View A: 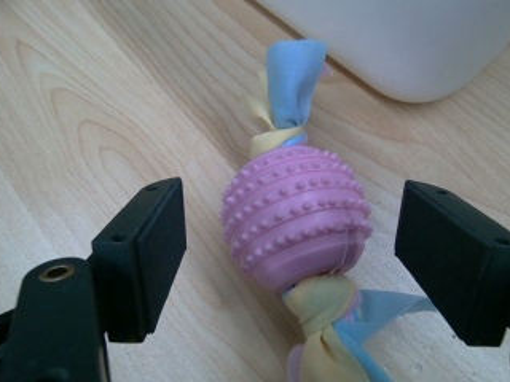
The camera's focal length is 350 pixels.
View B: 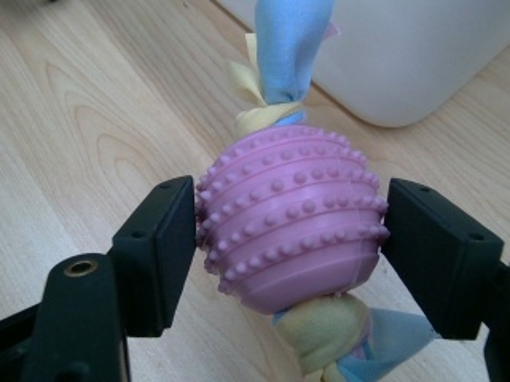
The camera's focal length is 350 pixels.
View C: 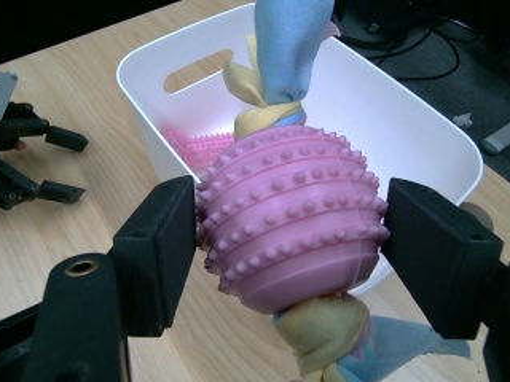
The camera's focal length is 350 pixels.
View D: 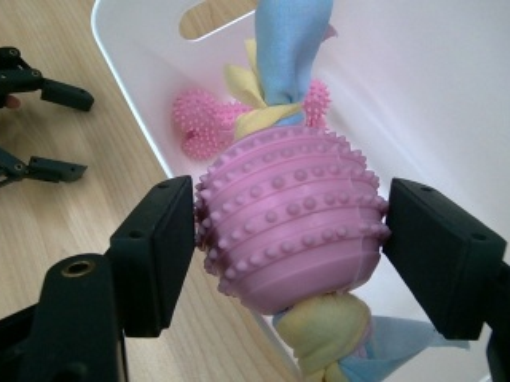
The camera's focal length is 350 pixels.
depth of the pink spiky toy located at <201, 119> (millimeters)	259
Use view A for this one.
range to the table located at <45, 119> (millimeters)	190
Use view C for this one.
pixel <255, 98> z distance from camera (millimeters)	123
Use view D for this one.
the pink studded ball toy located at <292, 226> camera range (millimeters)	82
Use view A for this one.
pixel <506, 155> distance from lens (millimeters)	179
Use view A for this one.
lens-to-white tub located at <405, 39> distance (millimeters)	147
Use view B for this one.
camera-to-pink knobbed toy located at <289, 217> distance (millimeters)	81
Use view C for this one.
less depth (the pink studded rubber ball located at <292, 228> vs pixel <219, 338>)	pink studded rubber ball located at <292, 228>
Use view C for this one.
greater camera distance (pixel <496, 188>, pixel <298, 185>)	pixel <496, 188>
